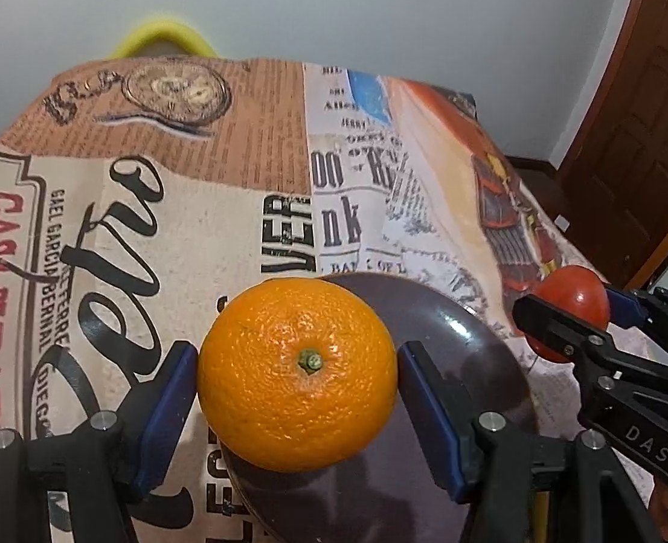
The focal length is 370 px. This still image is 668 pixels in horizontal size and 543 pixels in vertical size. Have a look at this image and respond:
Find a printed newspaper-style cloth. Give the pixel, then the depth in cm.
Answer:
(179, 200), 27.7 cm

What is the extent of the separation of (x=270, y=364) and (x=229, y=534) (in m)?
0.114

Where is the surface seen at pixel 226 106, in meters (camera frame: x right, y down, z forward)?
(-0.118, -0.186, 0.377)

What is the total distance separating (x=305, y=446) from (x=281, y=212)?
0.775ft

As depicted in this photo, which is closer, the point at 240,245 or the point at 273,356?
the point at 273,356

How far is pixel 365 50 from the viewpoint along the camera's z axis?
115.3cm

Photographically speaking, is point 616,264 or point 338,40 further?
point 616,264

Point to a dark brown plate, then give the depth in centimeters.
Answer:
(493, 363), 23.5 centimeters

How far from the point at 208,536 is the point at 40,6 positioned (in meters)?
1.296

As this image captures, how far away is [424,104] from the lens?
18.14 inches

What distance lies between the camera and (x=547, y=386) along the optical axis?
0.245 m

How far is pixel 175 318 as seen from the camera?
0.215 meters

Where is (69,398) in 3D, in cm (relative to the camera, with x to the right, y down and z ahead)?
(-14.1, 7.2, 15.5)

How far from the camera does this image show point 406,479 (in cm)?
18.2

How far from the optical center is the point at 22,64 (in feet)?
2.348

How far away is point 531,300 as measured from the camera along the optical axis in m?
0.154

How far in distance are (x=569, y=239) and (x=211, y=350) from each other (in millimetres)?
2000

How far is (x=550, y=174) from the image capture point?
196.8 cm

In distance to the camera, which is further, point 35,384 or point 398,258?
point 398,258

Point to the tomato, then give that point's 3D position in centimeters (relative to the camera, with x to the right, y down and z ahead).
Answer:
(578,297), at (11.6, 1.4, 14.9)
